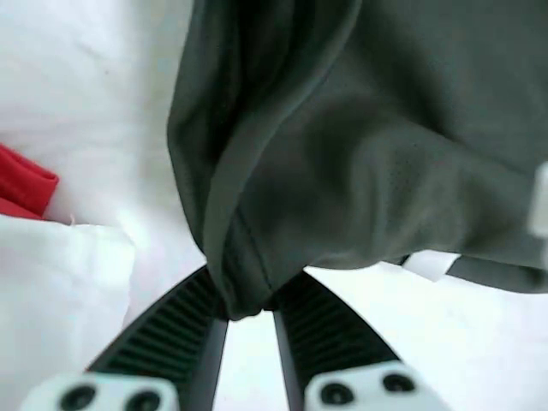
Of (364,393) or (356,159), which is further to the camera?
(356,159)

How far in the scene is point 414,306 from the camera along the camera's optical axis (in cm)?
16.1

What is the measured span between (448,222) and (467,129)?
0.108 feet

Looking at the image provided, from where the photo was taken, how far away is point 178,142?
119 millimetres

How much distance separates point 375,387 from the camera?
73 millimetres

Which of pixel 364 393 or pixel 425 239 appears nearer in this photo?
pixel 364 393

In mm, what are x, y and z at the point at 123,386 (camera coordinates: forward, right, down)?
(72, -28, 33)

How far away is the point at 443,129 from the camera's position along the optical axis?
0.417ft

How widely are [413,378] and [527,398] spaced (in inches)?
6.37

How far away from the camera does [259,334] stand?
165mm

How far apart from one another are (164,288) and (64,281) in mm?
39

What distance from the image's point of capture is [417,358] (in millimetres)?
174

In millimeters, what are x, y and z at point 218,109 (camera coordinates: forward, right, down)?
(119, -17, -30)

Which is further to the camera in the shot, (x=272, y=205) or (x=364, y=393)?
(x=272, y=205)

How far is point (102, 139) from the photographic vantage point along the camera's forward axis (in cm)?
12.7

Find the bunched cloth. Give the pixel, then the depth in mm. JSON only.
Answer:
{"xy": [342, 146], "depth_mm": 124}

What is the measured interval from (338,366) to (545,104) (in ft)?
0.363

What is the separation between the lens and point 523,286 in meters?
0.150
